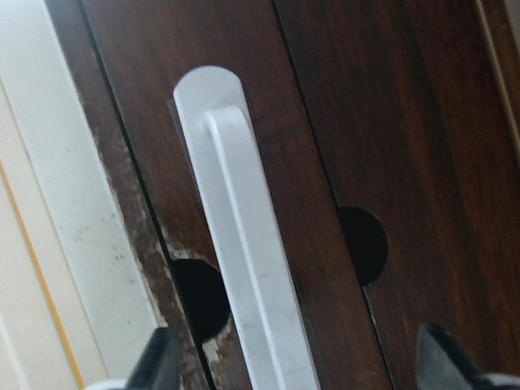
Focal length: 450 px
Relative to the gripper, how far over to the left or right is the handle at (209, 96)?
A. right: 36 mm B. left: 36 mm
B
Work out how far the handle is from the camera's viewpoint.
A. 104 mm B. 188 mm
B
by how far is the handle above or below the gripper axis in the wrist cam image
A. down: 83 mm B. up: 83 mm
B
